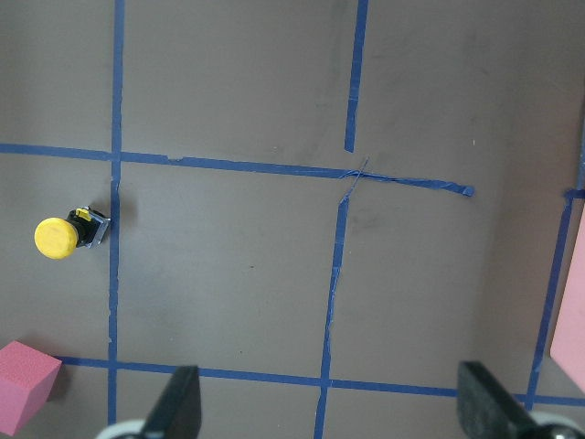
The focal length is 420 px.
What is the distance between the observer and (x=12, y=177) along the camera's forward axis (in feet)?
1.49

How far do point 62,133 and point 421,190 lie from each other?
15.03 inches

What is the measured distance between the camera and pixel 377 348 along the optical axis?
476mm

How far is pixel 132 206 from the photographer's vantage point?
0.46 metres

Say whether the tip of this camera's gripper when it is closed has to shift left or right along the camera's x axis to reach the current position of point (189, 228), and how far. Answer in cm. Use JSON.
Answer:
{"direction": "left", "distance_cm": 12.4}

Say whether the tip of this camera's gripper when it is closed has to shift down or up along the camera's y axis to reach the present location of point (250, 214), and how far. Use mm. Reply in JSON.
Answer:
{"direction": "up", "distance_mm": 65}

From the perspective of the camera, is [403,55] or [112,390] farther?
[112,390]

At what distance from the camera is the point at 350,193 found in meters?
0.45

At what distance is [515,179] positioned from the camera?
0.44m

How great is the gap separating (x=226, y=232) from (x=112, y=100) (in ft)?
0.59

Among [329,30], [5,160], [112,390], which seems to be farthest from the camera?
[112,390]

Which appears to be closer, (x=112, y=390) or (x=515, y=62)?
(x=515, y=62)

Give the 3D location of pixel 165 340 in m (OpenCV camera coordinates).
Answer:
(-0.144, 0.135, 0.480)

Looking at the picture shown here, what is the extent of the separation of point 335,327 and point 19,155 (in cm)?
38.7

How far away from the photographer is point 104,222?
44.1cm

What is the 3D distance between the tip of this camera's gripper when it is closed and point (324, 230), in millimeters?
300

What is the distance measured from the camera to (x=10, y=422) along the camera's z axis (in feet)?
1.42

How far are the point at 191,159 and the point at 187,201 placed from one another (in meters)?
0.04

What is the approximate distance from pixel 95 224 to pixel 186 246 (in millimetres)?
93

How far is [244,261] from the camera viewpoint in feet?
1.52

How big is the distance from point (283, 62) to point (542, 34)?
258 millimetres

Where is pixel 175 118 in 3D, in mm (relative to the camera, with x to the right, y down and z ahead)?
(-122, -106, 440)

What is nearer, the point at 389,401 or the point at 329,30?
the point at 329,30

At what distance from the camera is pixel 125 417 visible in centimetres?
49.6

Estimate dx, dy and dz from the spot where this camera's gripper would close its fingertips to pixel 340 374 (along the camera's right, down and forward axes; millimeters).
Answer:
(41, 116, 322)

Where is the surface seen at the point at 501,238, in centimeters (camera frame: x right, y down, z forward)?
(22.2, 1.8, 45.3)

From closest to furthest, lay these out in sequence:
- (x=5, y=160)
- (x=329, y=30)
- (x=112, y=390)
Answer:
(x=329, y=30)
(x=5, y=160)
(x=112, y=390)
